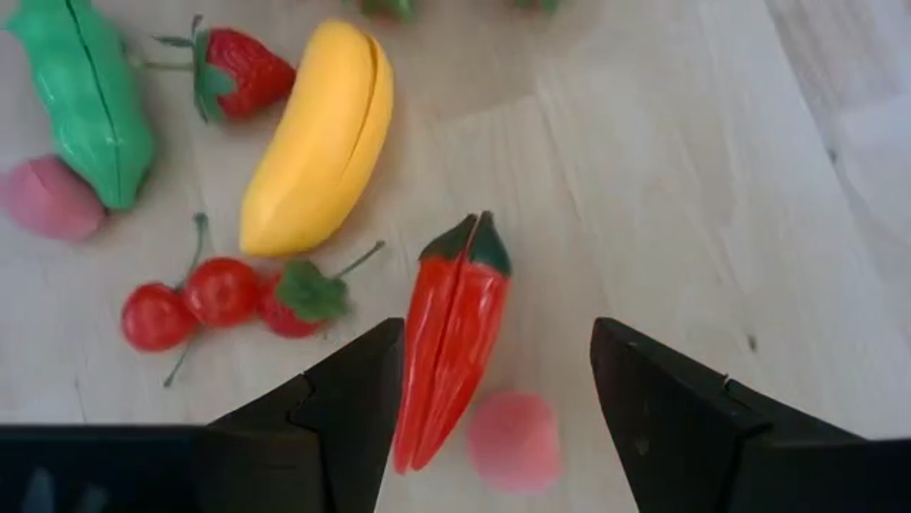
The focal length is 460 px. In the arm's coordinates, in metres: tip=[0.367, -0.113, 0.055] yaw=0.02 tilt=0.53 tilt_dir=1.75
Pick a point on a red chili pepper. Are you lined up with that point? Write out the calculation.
Red chili pepper: pixel (454, 335)
Where the gripper would land: (503, 342)
Gap right in the image: about -0.015 m
Gap up in the image: about 0.002 m
Image right, in the arm's axes = (cos(yaw), sin(yaw)) = (cos(0.02), sin(0.02)) = (1.000, 0.020)
Image up, in the arm's axes = (-sin(yaw), cos(yaw)) = (-0.020, 1.000)
Move = gap right * image right + gap up * image up = -0.015 * (1.000, 0.020) + 0.002 * (-0.020, 1.000) = (-0.015, 0.002) m
Goal = tip + move = (0.367, -0.113) + (-0.015, 0.002) = (0.352, -0.111) m
Length of the move = sqrt((-0.015)^2 + 0.002^2) = 0.015 m
Lined up (within 0.02 m)? 0.015 < 0.02, so yes
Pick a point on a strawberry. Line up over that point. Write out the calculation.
Strawberry: pixel (244, 74)
Where the gripper would land: (503, 342)
Gap right in the image: about -0.090 m
Gap up in the image: about 0.095 m
Image right, in the arm's axes = (cos(yaw), sin(yaw)) = (cos(0.02), sin(0.02)) = (1.000, 0.020)
Image up, in the arm's axes = (-sin(yaw), cos(yaw)) = (-0.020, 1.000)
Move = gap right * image right + gap up * image up = -0.090 * (1.000, 0.020) + 0.095 * (-0.020, 1.000) = (-0.092, 0.093) m
Goal = tip + move = (0.367, -0.113) + (-0.092, 0.093) = (0.275, -0.020) m
Length of the move = sqrt((-0.092)^2 + 0.093^2) = 0.131 m
Lined up to begin with (within 0.02 m)? 0.131 >= 0.02, so no
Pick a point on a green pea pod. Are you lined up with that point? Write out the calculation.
Green pea pod: pixel (87, 93)
Where the gripper would land: (503, 342)
Gap right in the image: about -0.149 m
Gap up in the image: about 0.090 m
Image right, in the arm's axes = (cos(yaw), sin(yaw)) = (cos(0.02), sin(0.02)) = (1.000, 0.020)
Image up, in the arm's axes = (-sin(yaw), cos(yaw)) = (-0.020, 1.000)
Move = gap right * image right + gap up * image up = -0.149 * (1.000, 0.020) + 0.090 * (-0.020, 1.000) = (-0.151, 0.087) m
Goal = tip + move = (0.367, -0.113) + (-0.151, 0.087) = (0.216, -0.026) m
Length of the move = sqrt((-0.151)^2 + 0.087^2) = 0.174 m
Lined up (within 0.02 m)? 0.174 >= 0.02, so no
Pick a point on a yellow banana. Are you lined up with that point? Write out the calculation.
Yellow banana: pixel (320, 136)
Where the gripper would land: (503, 342)
Gap right in the image: about -0.058 m
Gap up in the image: about 0.067 m
Image right, in the arm's axes = (cos(yaw), sin(yaw)) = (cos(0.02), sin(0.02)) = (1.000, 0.020)
Image up, in the arm's axes = (-sin(yaw), cos(yaw)) = (-0.020, 1.000)
Move = gap right * image right + gap up * image up = -0.058 * (1.000, 0.020) + 0.067 * (-0.020, 1.000) = (-0.059, 0.066) m
Goal = tip + move = (0.367, -0.113) + (-0.059, 0.066) = (0.308, -0.047) m
Length of the move = sqrt((-0.059)^2 + 0.066^2) = 0.089 m
Lined up (within 0.02 m)? 0.089 >= 0.02, so no
